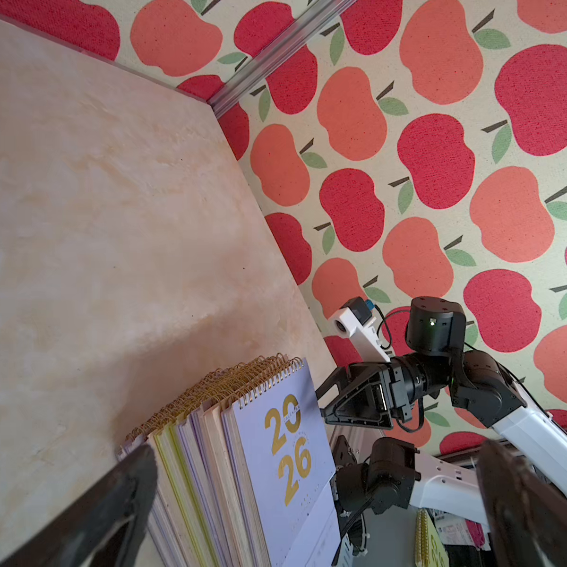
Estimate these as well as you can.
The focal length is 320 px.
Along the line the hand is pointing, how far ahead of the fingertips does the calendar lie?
Roughly 6.3 inches ahead of the tips.
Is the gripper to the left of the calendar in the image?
no
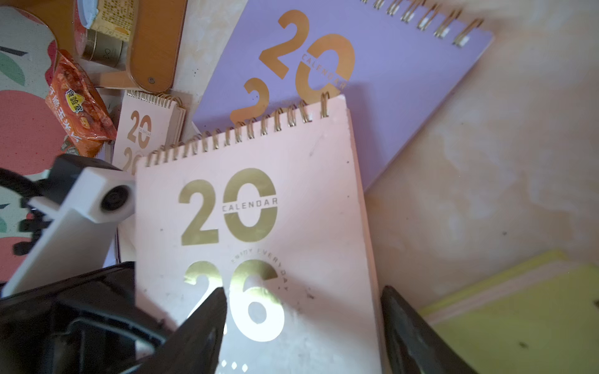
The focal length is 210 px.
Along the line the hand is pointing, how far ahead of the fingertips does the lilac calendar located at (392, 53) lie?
Roughly 2.0 inches ahead of the tips.
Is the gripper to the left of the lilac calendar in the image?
yes
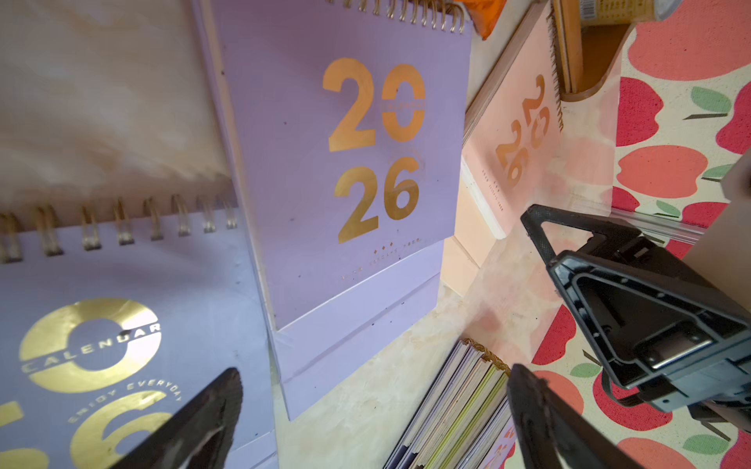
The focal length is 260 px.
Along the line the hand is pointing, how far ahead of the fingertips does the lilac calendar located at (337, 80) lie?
Roughly 2.8 inches ahead of the tips.
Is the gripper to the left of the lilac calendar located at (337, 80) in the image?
no
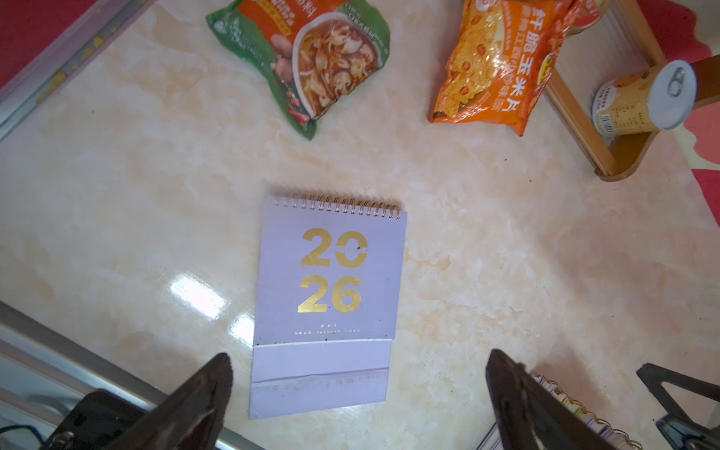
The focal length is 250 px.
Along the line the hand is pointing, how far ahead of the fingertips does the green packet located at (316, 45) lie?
Roughly 8.3 inches ahead of the tips.
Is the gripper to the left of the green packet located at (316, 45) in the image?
no
